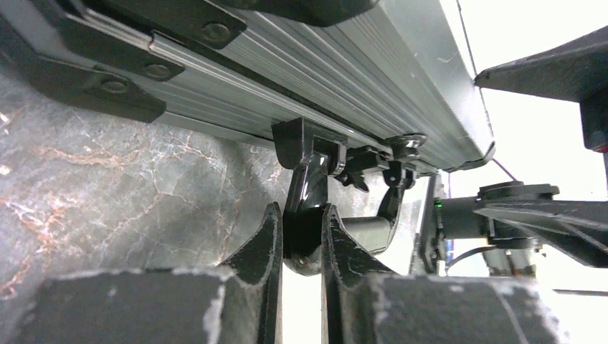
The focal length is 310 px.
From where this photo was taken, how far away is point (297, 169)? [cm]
13.8

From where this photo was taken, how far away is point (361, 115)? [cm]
14.8

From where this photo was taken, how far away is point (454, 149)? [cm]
23.4

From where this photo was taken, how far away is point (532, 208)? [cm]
16.6

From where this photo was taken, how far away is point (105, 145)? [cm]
11.3

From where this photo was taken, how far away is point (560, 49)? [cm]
18.3

